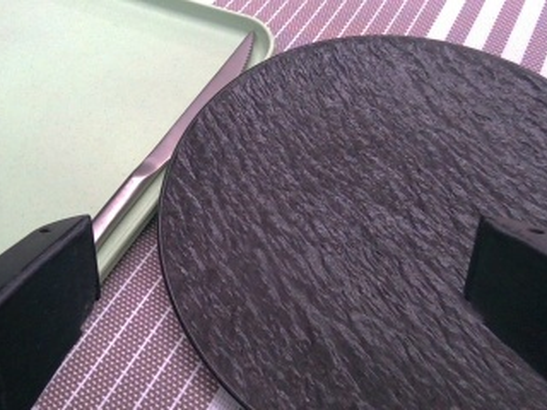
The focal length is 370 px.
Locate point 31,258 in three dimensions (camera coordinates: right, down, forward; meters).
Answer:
(-0.045, 0.010, 0.066)

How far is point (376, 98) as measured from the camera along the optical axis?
0.205 metres

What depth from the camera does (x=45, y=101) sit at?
23.1 centimetres

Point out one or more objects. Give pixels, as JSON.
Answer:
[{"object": "knife", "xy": [170, 154]}]

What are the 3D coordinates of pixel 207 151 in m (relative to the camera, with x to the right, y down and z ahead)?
(-0.033, -0.027, 0.182)

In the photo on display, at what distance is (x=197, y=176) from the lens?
17.4 cm

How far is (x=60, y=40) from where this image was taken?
0.263 metres

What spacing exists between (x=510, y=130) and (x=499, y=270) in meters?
0.133

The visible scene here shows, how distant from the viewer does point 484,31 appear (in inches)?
9.86

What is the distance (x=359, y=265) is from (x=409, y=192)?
0.149 feet

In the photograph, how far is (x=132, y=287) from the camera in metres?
0.168

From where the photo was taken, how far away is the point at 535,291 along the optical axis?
2.94 inches

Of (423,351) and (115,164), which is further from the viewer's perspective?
(115,164)

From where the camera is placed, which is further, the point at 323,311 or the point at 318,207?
the point at 318,207

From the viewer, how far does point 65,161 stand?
8.15 inches

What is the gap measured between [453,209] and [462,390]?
0.075 meters

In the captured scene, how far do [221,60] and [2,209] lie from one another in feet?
0.520

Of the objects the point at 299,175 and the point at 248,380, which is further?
the point at 299,175
